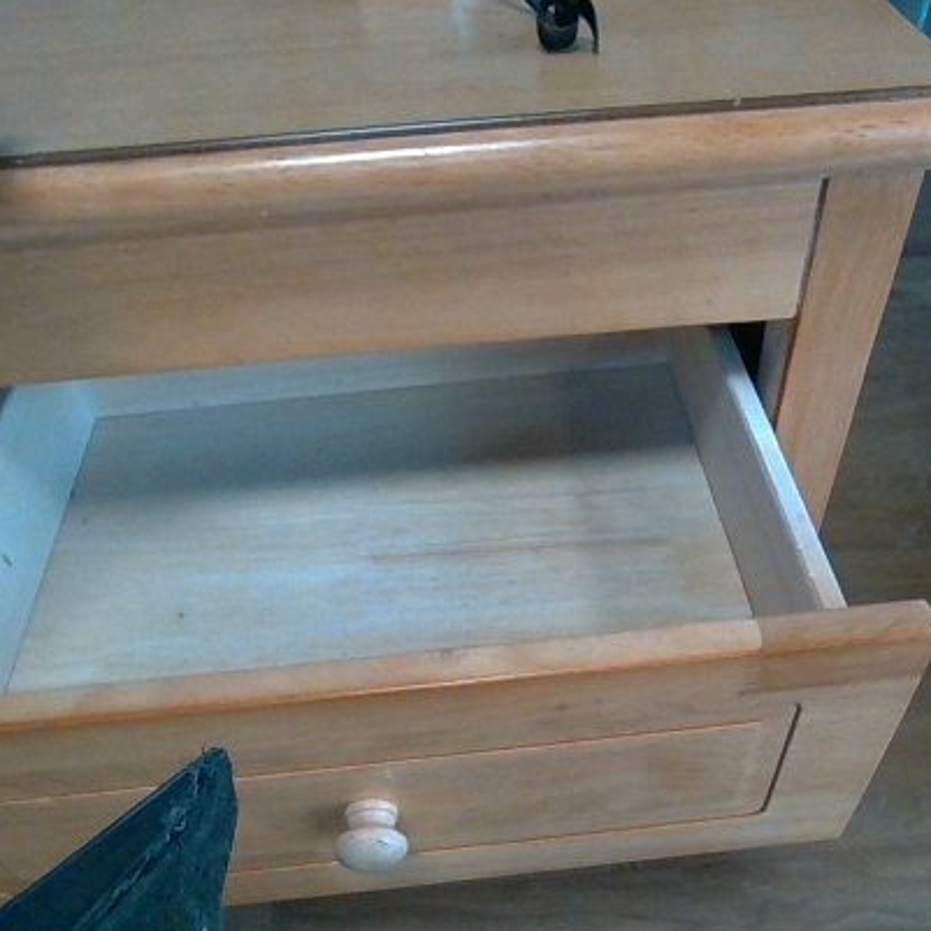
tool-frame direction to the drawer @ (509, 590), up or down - Down
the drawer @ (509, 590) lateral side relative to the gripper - Left
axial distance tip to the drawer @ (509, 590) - 30 cm
